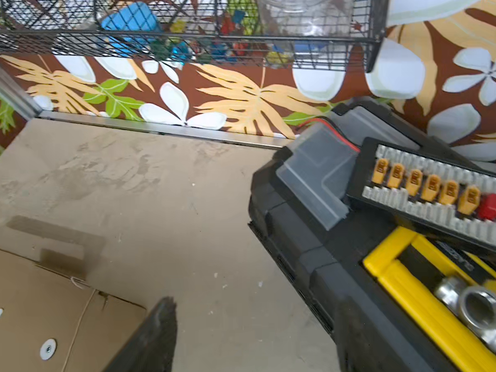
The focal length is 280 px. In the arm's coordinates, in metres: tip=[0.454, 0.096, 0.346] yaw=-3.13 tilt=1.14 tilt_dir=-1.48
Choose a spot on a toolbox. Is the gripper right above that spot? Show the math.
Toolbox: at (336, 252)
Spot straight below the gripper: (299, 369)
Error right in the picture ≈ 0.047 m
Error up in the picture ≈ 0.070 m
Picture right, in the arm's axes = (cos(yaw), sin(yaw)) = (cos(-3.13), sin(-3.13)) = (-1.000, -0.012)
Picture up, in the arm's axes = (-sin(yaw), cos(yaw)) = (0.012, -1.000)
Move = error right × picture right + error up × picture up = 0.047 × (-1.000, -0.012) + 0.070 × (0.012, -1.000) = (-0.046, -0.071) m
New position = tip + move = (0.454, 0.096) + (-0.046, -0.071) = (0.408, 0.025) m
Length of the move = √((-0.046)² + (-0.071)²) = 0.085 m
Lined up (within 0.02 m)? 0.085 ≥ 0.02, so no
